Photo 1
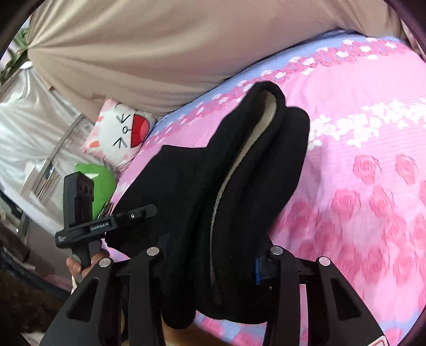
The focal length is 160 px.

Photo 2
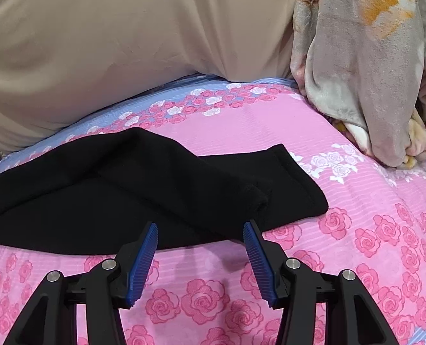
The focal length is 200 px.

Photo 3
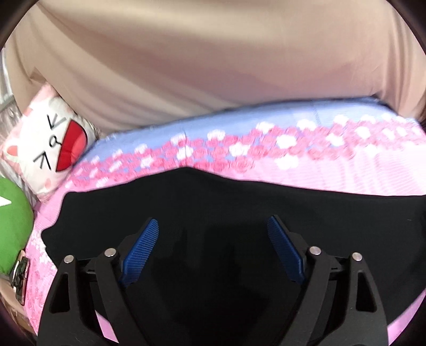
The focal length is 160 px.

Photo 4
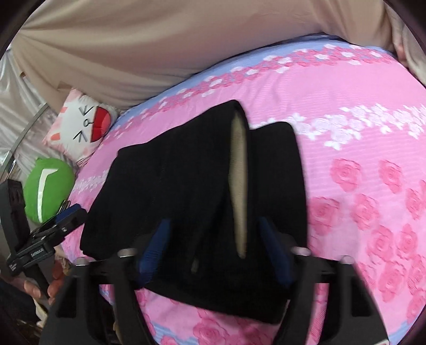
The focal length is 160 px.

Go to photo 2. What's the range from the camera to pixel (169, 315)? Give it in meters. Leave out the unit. 0.120
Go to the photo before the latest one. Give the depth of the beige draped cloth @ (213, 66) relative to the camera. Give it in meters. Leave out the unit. 0.242
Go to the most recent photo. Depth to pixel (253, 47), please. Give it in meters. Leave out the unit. 0.354
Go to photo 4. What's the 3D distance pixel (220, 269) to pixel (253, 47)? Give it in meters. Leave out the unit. 0.518
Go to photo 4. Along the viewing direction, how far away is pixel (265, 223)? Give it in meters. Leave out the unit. 0.102
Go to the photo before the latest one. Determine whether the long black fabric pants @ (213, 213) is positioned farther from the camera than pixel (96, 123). No
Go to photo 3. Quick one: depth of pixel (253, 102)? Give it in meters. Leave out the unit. 0.337
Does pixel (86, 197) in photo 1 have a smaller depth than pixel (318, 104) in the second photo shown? Yes
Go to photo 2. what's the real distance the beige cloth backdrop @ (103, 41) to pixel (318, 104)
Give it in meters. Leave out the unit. 0.466
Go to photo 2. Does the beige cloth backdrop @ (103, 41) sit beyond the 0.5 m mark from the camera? No
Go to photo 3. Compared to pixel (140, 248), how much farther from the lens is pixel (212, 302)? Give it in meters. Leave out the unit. 0.028
